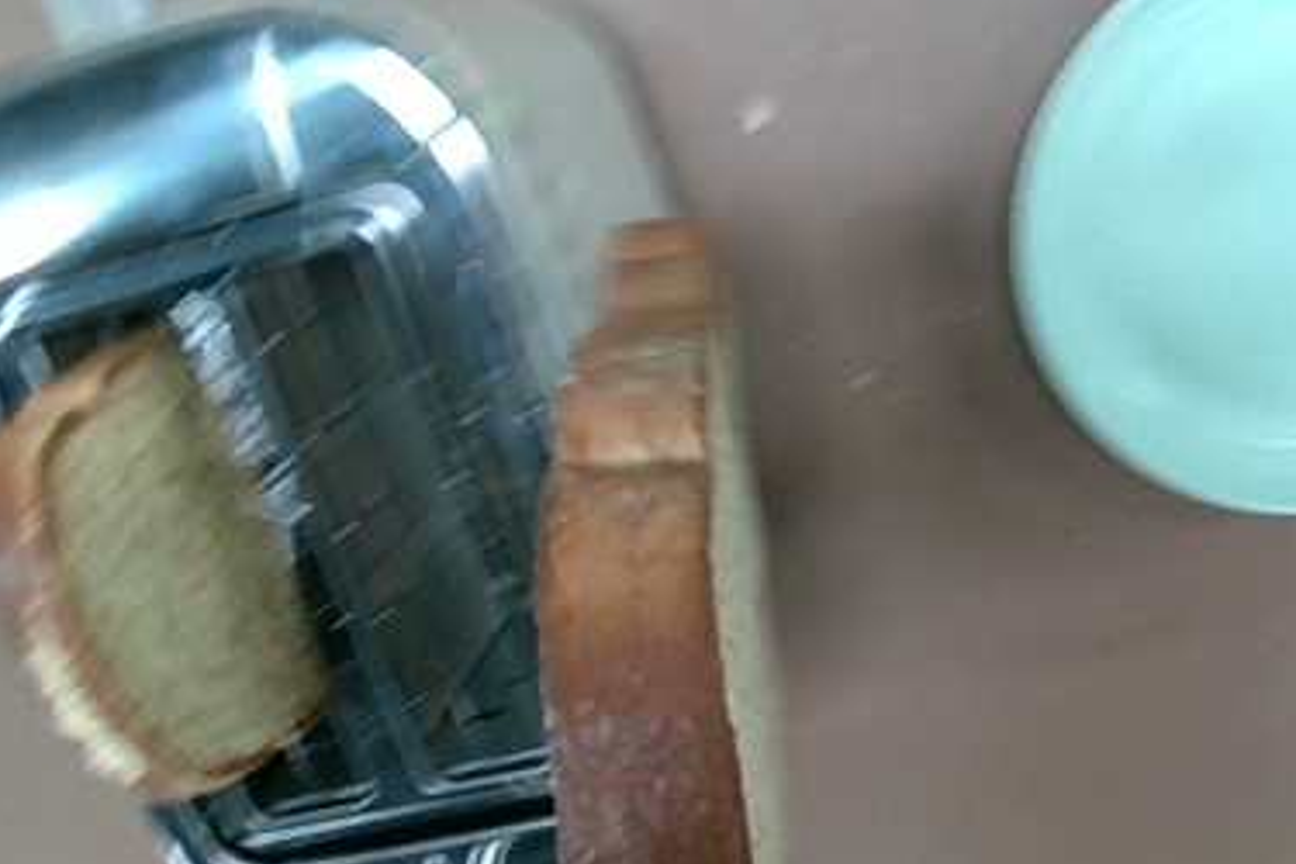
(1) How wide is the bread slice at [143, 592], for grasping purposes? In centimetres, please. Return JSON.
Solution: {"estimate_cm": 6.2}
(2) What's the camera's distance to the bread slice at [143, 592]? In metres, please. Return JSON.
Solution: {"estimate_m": 0.307}
